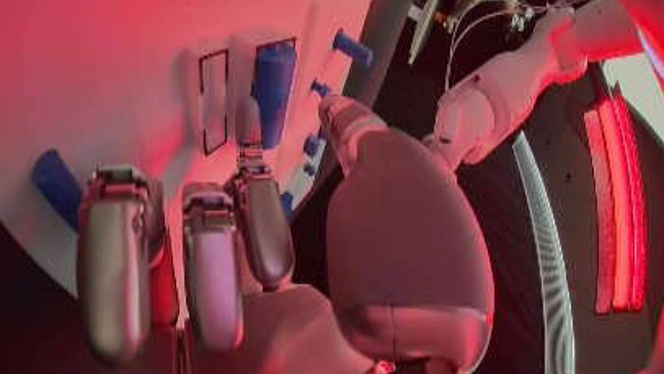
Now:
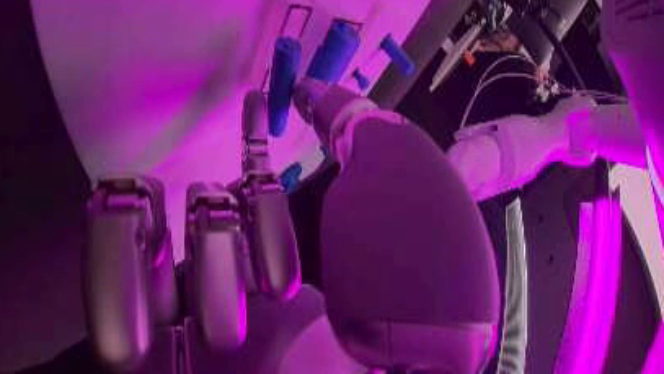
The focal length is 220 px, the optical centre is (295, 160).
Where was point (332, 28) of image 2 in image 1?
[258, 58]
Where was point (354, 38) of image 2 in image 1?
[291, 55]
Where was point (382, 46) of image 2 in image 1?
[336, 47]
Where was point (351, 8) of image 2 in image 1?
[285, 25]
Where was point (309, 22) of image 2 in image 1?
[230, 63]
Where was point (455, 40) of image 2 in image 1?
[422, 4]
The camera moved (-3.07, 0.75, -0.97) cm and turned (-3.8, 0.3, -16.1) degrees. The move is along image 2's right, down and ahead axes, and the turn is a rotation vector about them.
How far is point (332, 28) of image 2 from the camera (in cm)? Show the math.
In image 1: (258, 58)
Lens distortion: too large to triangulate
Estimated depth ≈ 13.4 cm
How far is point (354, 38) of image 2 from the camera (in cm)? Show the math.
In image 1: (291, 55)
Lens distortion: too large to triangulate
Estimated depth ≈ 14.3 cm
